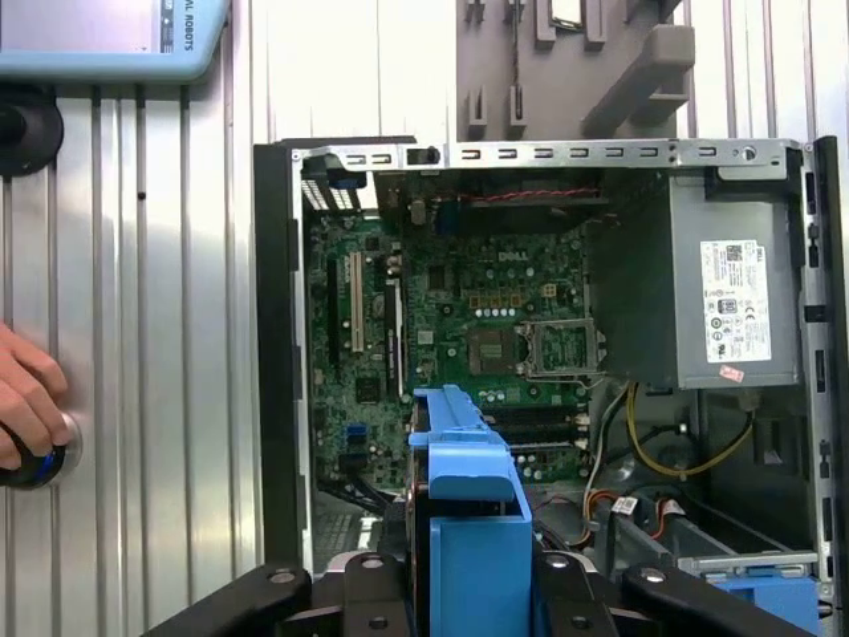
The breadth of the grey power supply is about fifteen centimetres.
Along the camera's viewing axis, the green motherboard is forty-seven centimetres out.
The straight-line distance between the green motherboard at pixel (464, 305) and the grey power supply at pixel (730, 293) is twenty-one centimetres.
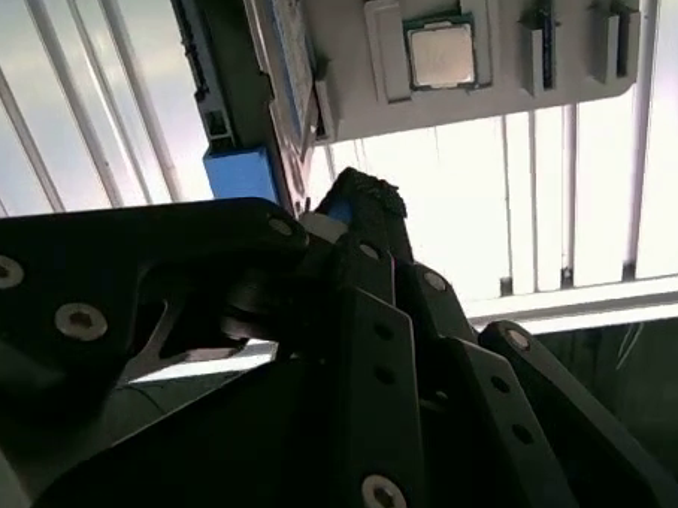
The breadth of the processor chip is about three centimetres.
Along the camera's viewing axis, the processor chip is thirty-one centimetres out.
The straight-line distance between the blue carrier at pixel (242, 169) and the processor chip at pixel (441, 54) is sixteen centimetres.
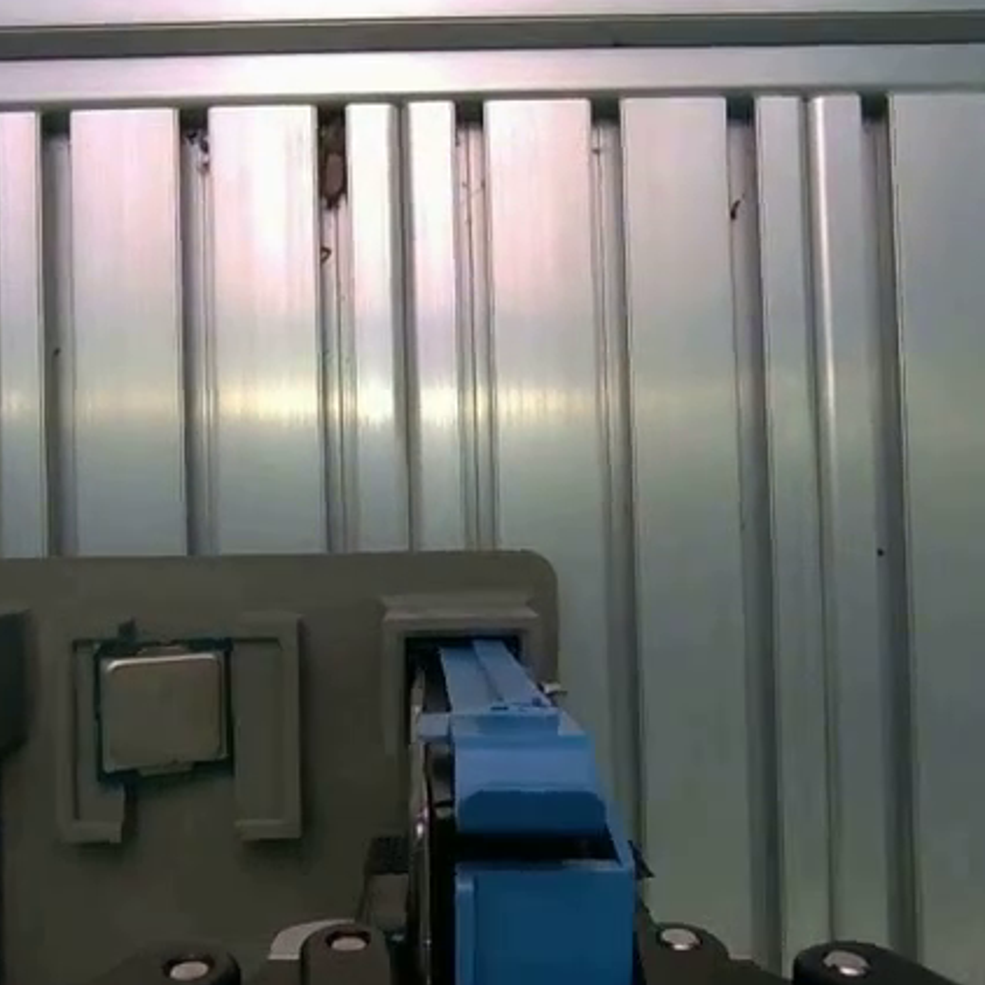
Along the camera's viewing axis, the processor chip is twenty-five centimetres out.
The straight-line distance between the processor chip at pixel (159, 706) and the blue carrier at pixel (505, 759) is fifteen centimetres.
